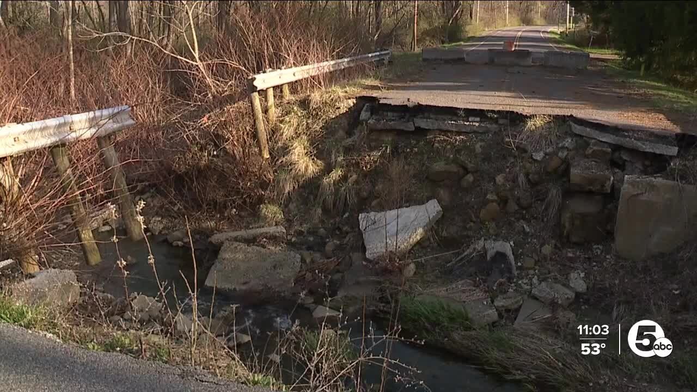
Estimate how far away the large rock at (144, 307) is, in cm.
580.1
